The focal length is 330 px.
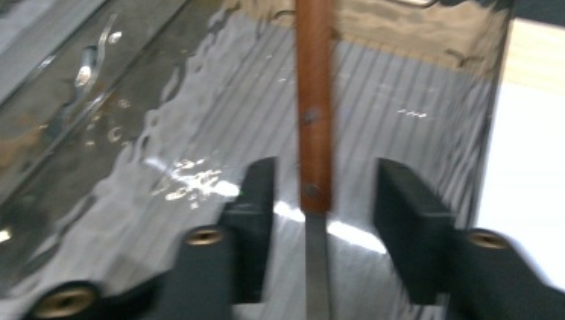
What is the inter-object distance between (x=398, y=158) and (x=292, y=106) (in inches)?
3.04

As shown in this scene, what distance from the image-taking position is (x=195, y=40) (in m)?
0.186

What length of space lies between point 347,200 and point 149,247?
11.4 cm

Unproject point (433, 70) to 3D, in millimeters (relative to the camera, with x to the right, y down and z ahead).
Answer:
(108, -64, 231)

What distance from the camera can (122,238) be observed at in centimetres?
19.0

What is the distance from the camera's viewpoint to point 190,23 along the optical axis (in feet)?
0.581

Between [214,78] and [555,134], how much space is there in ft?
0.741

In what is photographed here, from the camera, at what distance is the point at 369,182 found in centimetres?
19.4

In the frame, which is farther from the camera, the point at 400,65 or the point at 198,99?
the point at 400,65

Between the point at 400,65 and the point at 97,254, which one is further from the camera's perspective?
the point at 400,65

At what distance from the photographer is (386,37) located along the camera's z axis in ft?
0.789

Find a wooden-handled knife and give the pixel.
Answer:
(313,91)

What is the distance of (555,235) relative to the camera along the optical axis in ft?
0.585

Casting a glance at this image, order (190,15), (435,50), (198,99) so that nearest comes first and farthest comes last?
(190,15) → (198,99) → (435,50)

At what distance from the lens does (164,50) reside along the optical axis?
6.55 inches

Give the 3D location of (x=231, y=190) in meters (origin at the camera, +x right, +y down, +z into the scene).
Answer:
(-0.030, 0.018, 0.198)

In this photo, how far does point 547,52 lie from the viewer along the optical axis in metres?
0.241

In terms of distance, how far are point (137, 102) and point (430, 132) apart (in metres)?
0.171
